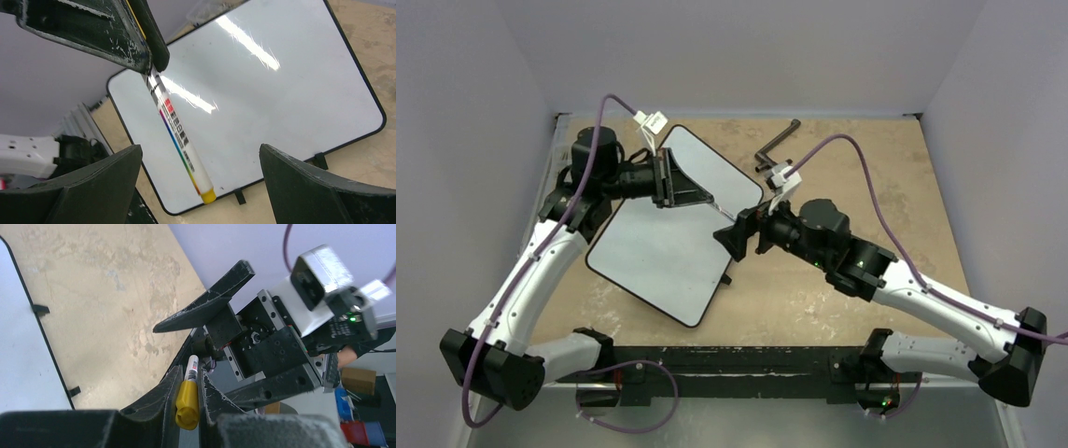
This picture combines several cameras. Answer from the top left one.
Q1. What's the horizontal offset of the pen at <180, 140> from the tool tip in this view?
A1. 1.1 cm left, approximately.

